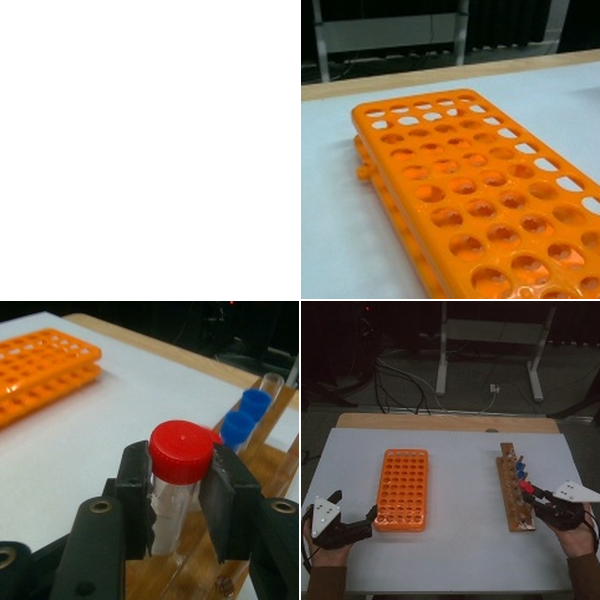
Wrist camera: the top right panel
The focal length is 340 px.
Euclidean distance the surface at column 570, row 246 to the orange rack at pixel column 485, row 204 ... 0.051 metres.
Euclidean distance the surface at column 410, row 27 to the surface at column 497, row 92 ... 1.449 metres.
Euclidean distance the surface at column 355, row 155 to the surface at column 558, row 10 ... 2.786 metres.
